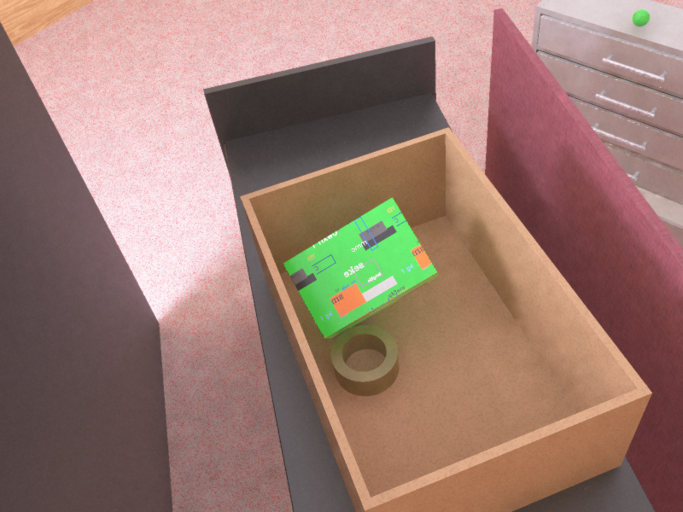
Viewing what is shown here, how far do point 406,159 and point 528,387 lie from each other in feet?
1.500

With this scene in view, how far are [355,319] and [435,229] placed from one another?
34.8 centimetres

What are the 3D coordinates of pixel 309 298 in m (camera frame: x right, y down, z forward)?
(-0.054, 0.071, 1.199)

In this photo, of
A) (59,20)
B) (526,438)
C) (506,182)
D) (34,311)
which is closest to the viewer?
(526,438)

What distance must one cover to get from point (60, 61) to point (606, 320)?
2697mm

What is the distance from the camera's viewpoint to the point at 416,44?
162.5cm

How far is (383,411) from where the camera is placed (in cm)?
118.9

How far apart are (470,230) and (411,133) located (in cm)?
38.9

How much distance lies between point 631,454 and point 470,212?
63.2 centimetres

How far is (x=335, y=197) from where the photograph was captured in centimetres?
131.4

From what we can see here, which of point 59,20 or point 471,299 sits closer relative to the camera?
point 471,299

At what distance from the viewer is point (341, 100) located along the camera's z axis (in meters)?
1.689

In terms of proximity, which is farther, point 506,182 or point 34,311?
point 506,182

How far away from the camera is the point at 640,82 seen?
191.9 centimetres

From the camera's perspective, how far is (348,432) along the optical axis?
1172mm

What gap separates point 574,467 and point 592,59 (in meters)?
1.310

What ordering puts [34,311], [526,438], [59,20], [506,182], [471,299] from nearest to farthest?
1. [526,438]
2. [34,311]
3. [471,299]
4. [506,182]
5. [59,20]

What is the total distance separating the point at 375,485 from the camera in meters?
1.109

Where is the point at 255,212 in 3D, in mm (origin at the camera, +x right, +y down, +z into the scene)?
(-153, -77, 1272)

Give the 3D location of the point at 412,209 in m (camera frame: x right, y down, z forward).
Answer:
(0.141, -0.092, 1.412)

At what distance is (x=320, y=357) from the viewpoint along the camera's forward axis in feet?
4.171

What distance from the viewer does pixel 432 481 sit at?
87.9cm
